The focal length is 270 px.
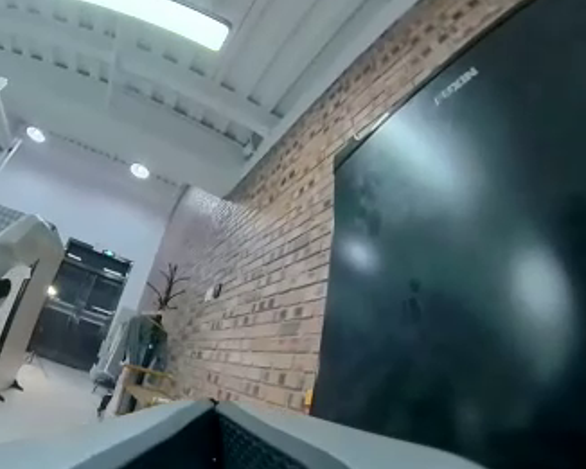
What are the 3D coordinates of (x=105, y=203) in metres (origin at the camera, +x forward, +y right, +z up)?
(4.422, -3.554, 0.685)

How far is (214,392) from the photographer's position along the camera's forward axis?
114.6cm

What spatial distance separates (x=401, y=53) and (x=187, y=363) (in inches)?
81.14

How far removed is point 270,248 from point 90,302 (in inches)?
202.26

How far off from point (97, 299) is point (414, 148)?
600.3 centimetres

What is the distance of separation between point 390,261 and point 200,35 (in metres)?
1.70

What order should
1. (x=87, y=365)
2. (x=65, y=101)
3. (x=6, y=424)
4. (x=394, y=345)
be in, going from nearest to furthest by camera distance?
(x=394, y=345) < (x=6, y=424) < (x=65, y=101) < (x=87, y=365)

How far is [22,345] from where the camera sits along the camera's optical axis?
5.846 ft

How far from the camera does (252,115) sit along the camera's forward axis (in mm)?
2123

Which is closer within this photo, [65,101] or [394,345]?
[394,345]

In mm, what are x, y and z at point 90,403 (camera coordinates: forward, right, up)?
(2419, -2499, -2163)

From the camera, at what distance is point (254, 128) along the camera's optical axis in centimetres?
216.1

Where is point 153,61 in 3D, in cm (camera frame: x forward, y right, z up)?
(176.0, -99.3, 137.9)

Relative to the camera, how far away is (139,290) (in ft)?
14.61

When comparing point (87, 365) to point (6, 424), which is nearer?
point (6, 424)

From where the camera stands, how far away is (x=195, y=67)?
1.89m

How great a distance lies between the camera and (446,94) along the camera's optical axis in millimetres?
257

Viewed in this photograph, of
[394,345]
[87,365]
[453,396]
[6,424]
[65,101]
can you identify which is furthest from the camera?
[87,365]

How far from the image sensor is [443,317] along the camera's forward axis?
0.19 metres

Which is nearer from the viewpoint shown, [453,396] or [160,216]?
[453,396]

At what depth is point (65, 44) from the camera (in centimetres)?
141.9

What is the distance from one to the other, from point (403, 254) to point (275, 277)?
977 millimetres

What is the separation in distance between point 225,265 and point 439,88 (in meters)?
1.65
